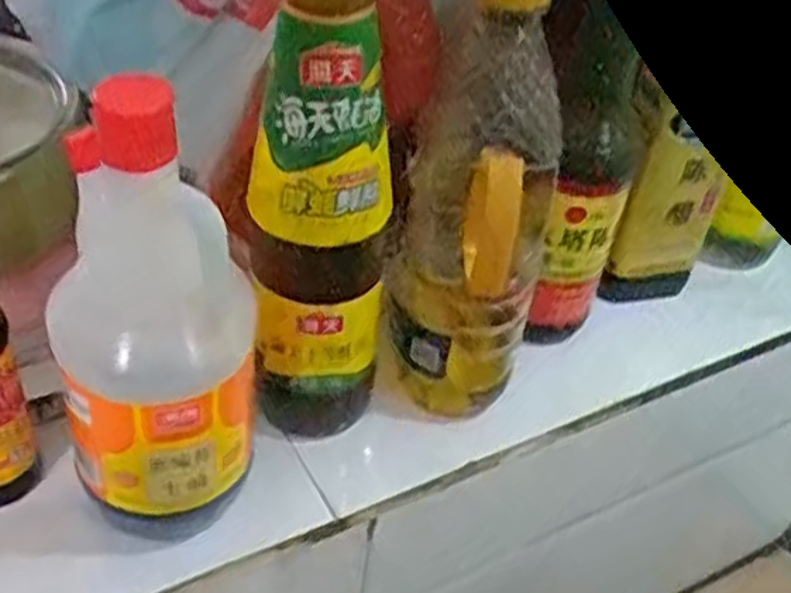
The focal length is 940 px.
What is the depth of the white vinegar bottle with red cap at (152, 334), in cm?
40.3
